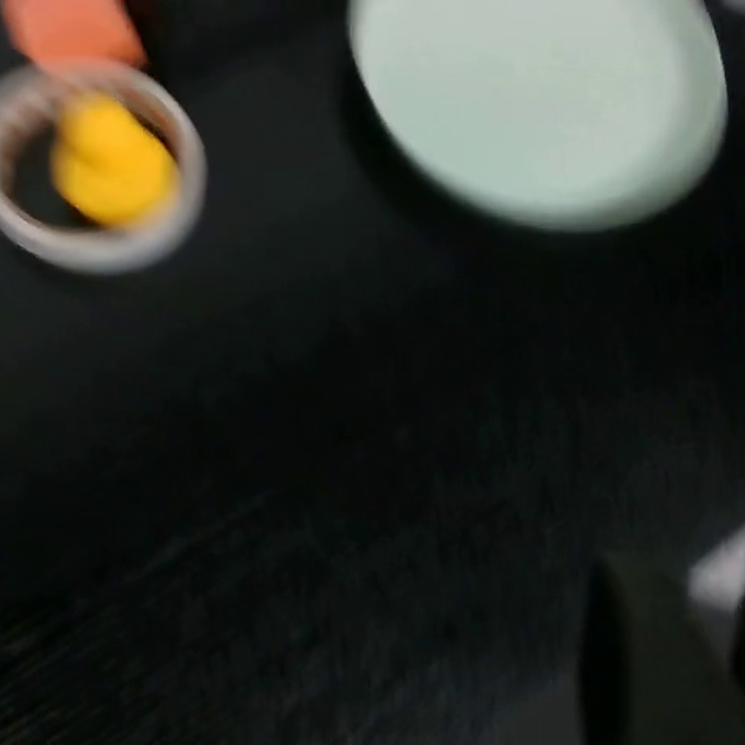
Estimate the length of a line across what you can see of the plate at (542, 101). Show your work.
Actual size ≈ 18.6 cm
Edge pixels: (377, 116), (727, 116)
Apparent size = 727 - 377 = 350 px
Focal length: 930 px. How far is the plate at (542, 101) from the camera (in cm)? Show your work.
Distance = focal length × actual size / apparent size = 930 × 18.6 / 350 = 49.4 cm
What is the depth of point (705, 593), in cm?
40.8
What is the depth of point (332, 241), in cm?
43.7
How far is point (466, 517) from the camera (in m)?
0.406
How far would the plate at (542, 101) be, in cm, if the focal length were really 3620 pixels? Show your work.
Distance = focal length × actual size / apparent size = 3620 × 18.6 / 350 = 192.4 cm
